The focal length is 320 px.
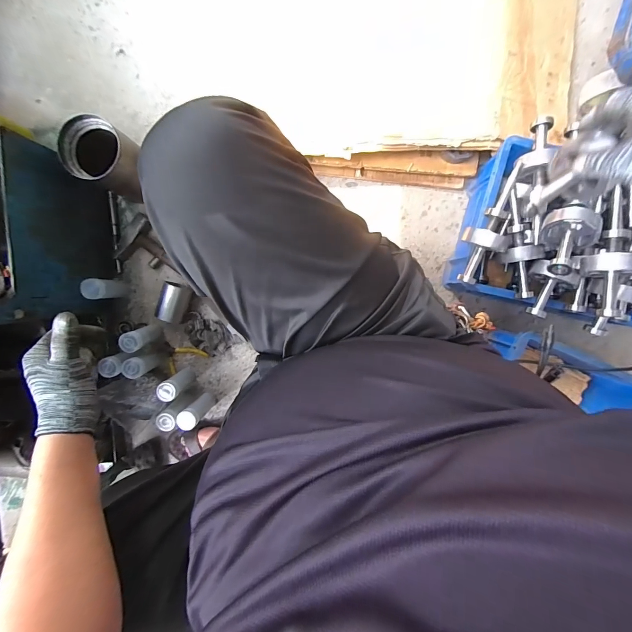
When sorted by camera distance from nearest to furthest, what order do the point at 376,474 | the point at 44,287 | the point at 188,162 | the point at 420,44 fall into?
the point at 376,474, the point at 188,162, the point at 44,287, the point at 420,44

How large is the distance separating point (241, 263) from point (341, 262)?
3.74 inches

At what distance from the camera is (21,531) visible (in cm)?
32.8

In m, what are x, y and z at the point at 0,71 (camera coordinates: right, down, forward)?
(-0.735, -0.568, 0.753)

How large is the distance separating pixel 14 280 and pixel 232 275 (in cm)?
49.7

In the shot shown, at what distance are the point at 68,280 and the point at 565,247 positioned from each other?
0.918 metres

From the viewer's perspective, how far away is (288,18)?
0.734 metres

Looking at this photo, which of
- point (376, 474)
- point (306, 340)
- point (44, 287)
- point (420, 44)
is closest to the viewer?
point (376, 474)

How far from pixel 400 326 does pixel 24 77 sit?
41.47 inches

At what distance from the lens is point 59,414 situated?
37.0 cm

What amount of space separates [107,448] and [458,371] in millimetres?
882

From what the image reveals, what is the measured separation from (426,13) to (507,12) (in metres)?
0.159

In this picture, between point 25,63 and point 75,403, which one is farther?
point 25,63

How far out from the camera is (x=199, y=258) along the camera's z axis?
1.006 feet

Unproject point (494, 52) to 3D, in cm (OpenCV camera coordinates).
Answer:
(36.4, -53.9, 66.2)

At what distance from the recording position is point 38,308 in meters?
0.602

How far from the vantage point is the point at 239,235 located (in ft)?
0.931

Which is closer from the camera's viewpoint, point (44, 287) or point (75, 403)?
point (75, 403)

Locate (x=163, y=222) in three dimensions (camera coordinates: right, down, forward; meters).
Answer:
(-0.143, -0.087, 0.302)

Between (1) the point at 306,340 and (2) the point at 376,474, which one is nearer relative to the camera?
(2) the point at 376,474

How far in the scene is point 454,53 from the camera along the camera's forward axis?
2.268ft

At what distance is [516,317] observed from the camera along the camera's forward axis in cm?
77.2

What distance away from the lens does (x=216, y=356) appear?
80.6 centimetres
